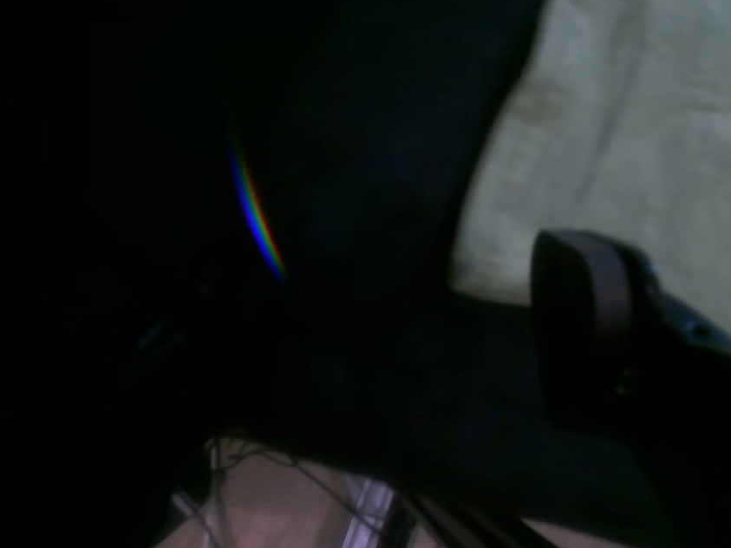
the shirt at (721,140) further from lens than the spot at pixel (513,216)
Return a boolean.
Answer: True
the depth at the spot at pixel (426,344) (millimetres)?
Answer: About 136 mm
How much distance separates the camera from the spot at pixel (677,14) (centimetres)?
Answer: About 16.4 cm
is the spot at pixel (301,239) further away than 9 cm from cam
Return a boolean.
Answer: True
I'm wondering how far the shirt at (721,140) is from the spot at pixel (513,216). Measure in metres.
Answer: About 0.101 m
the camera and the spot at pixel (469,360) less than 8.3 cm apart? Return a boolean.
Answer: False
